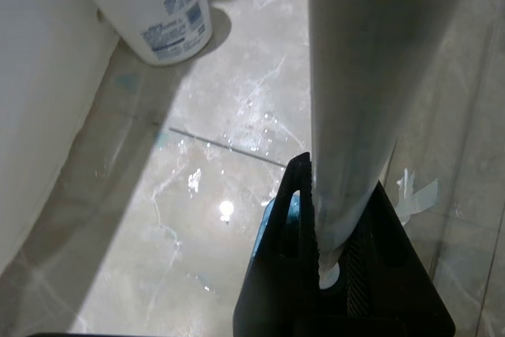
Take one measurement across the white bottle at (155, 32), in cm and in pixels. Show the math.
Actual span: about 10.2 cm
Endpoints: (118, 32), (211, 32)
Span in pixels = 211 - 118 = 93 px
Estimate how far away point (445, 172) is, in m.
0.386
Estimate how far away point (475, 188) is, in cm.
38.6
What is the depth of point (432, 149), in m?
0.388
